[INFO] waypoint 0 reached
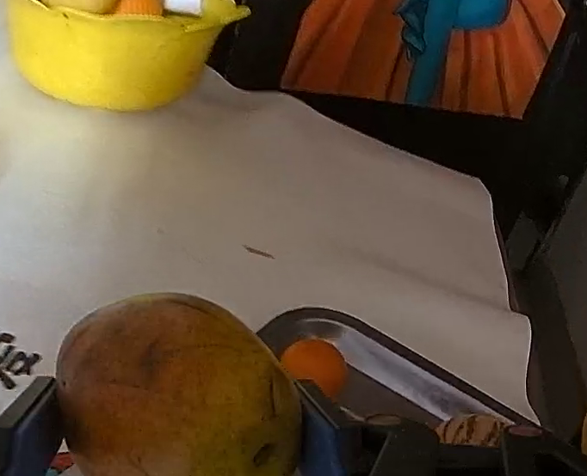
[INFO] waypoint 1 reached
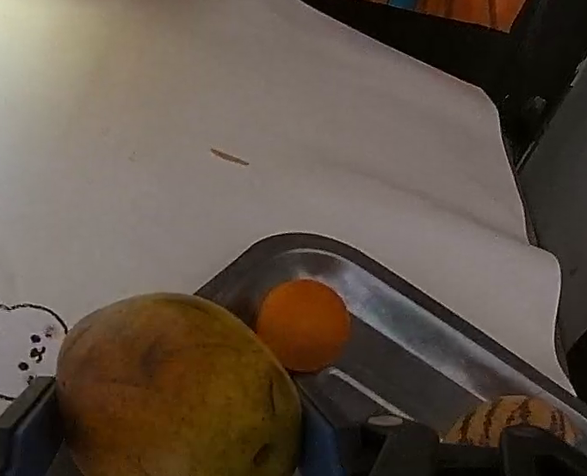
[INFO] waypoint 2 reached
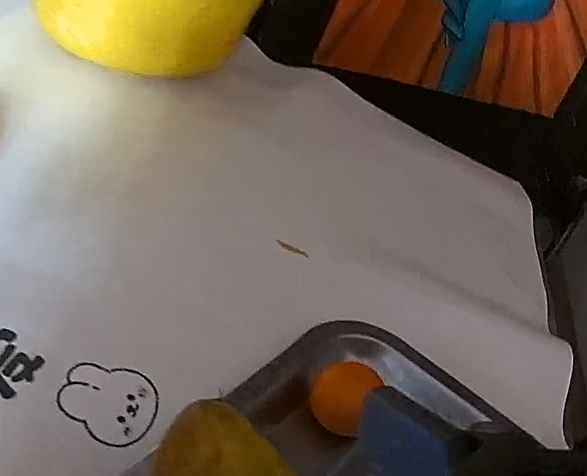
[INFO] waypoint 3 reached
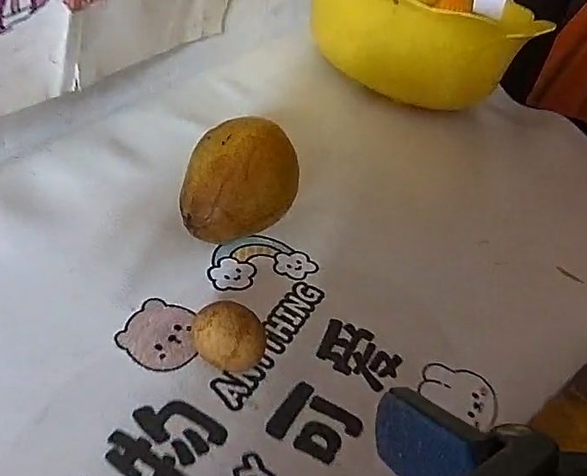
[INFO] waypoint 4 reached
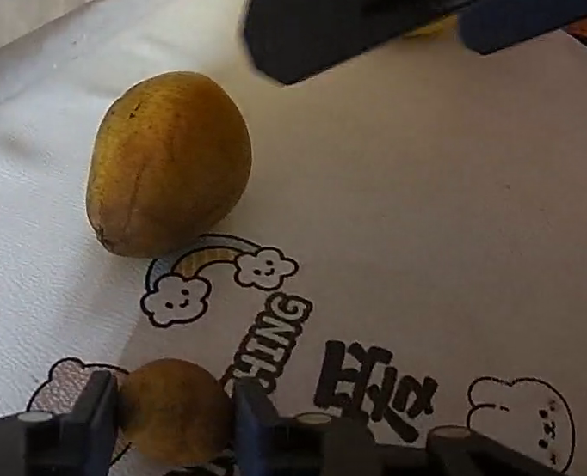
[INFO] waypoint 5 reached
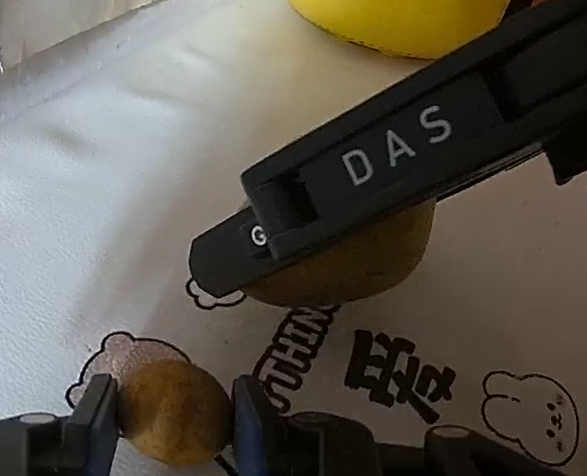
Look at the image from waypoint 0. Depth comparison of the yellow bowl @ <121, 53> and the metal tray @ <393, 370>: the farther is the yellow bowl.
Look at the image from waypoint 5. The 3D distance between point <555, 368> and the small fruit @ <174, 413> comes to 15.4 cm.
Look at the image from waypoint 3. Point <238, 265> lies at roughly 30.3 cm from the camera.
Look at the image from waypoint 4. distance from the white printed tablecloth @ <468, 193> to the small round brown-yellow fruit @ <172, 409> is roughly 19.1 cm
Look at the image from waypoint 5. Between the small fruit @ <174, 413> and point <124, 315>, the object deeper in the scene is point <124, 315>.
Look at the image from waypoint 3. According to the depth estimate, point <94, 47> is 32.2 cm from the camera.
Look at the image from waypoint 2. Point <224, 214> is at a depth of 37.5 cm.
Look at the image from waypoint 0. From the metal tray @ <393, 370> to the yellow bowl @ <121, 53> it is 29.8 cm.
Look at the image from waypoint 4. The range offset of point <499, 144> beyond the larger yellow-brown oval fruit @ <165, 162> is 13.6 cm.
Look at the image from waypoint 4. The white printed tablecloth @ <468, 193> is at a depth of 28.7 cm.
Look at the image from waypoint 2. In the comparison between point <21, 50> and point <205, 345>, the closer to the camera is point <205, 345>.
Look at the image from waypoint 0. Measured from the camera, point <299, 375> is 30.1 cm away.
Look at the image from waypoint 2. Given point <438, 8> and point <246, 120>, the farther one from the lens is point <438, 8>.
